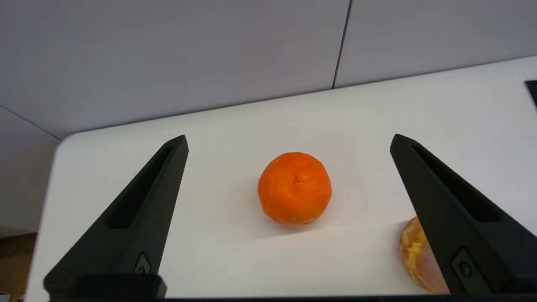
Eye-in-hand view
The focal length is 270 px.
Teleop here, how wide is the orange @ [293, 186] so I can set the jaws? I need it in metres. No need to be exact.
0.07 m

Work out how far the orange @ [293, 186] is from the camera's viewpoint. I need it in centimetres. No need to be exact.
25 cm

